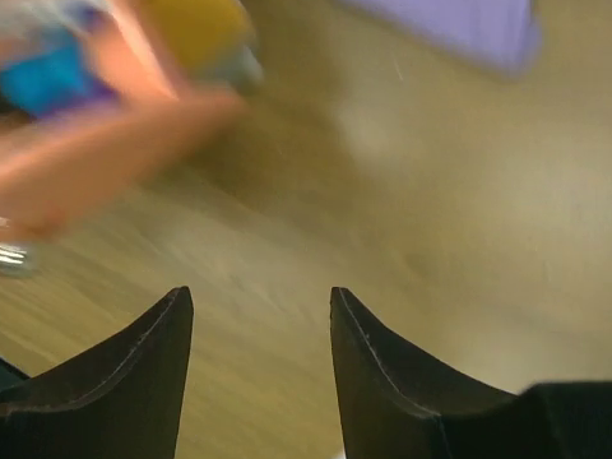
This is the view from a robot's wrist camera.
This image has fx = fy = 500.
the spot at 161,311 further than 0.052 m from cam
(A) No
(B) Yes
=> B
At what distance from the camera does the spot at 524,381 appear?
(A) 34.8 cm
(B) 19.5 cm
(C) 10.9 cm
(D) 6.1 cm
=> A
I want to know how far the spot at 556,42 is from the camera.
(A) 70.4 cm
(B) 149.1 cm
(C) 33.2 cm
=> C
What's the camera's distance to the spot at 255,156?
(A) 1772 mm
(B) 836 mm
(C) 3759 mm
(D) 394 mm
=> D
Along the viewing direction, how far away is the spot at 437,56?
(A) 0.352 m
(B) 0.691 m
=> A
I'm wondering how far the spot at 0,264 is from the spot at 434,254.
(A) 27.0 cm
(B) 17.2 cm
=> A
